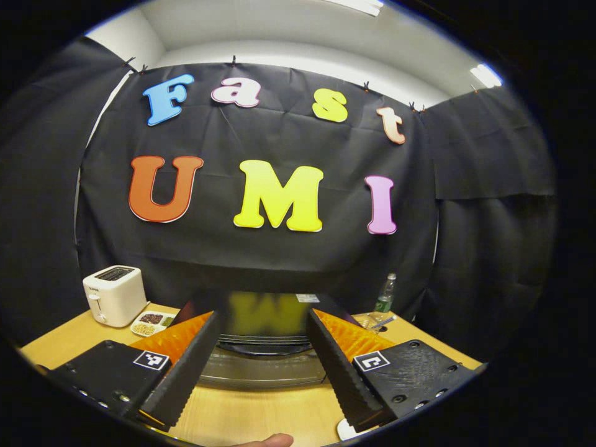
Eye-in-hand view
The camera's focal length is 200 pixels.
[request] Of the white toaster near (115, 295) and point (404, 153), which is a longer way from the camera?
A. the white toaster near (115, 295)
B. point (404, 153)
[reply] B
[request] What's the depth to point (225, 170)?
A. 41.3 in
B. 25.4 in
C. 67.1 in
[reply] B
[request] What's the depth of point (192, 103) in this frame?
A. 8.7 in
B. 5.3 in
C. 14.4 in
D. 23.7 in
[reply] D
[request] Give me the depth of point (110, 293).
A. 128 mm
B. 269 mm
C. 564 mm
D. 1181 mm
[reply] B
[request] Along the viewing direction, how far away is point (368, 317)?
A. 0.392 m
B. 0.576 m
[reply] B
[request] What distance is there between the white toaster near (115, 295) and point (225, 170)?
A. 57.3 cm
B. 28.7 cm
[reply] A
